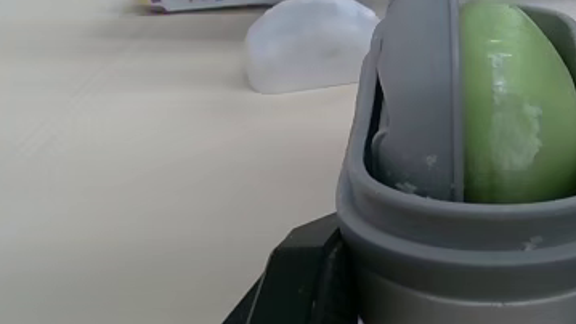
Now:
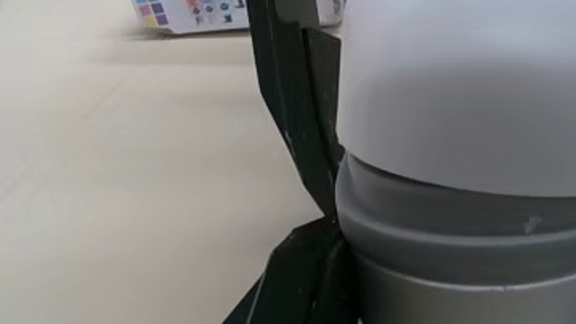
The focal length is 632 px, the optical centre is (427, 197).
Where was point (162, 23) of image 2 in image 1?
[155, 0]
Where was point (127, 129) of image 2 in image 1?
[123, 101]
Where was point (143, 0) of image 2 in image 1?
out of view
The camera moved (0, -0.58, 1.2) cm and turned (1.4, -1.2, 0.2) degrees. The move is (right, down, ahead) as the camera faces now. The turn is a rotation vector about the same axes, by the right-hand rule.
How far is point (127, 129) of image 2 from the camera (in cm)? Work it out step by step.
In image 1: (123, 101)
Lens distortion: small
Corrected for the turn = (123, 101) rotated by (-1.4, 1.2, -0.2) degrees = (140, 119)
Shift in x = 140 - 127 = 13 px
Pixels from centre = 140 - 427 = -287 px
Depth = (focal length * move right - pixels from centre * move ahead) / shift = (632 * 0 - (-287) * 1.2) / 13 = (0 - (-344.4)) / 13 = 344.4 / 13 = 26.5 cm
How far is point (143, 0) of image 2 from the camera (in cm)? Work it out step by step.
In image 1: out of view, so can't triangulate
Estimated depth ~ 34.6 cm
